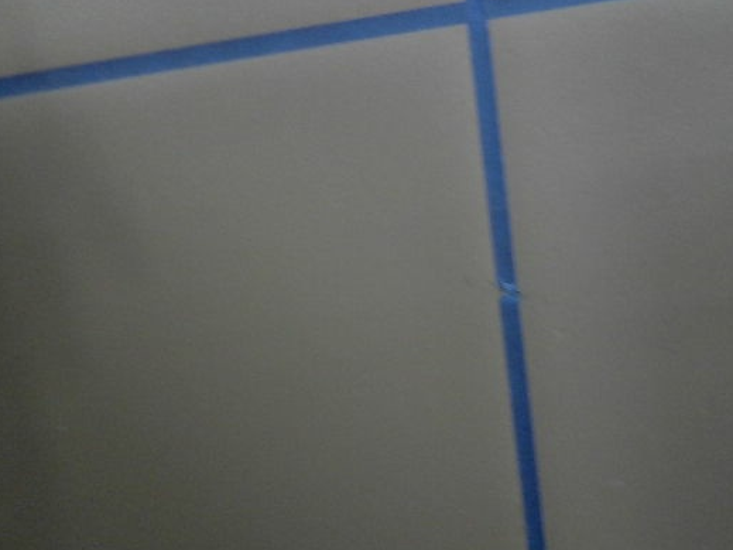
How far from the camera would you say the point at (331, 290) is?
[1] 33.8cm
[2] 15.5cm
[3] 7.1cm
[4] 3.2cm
1
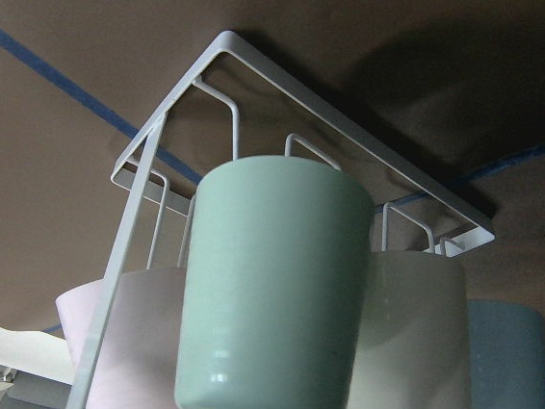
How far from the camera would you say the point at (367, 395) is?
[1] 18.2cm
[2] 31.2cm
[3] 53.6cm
1
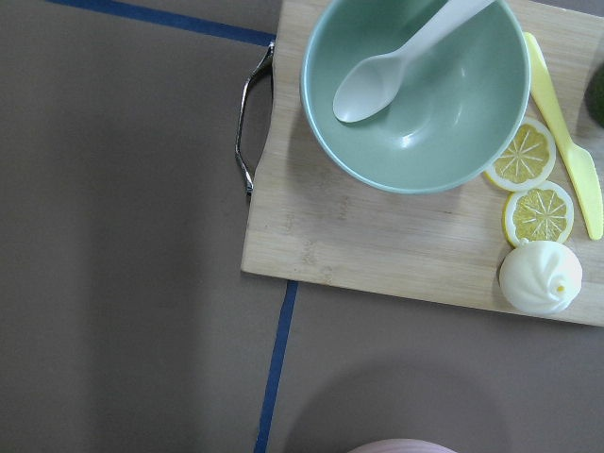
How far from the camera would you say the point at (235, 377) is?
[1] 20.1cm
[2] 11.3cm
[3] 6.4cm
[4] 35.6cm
4
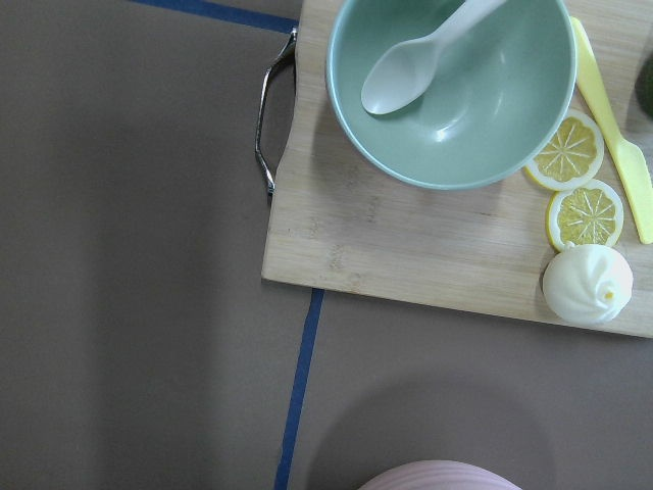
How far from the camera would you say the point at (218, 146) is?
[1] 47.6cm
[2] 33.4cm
2
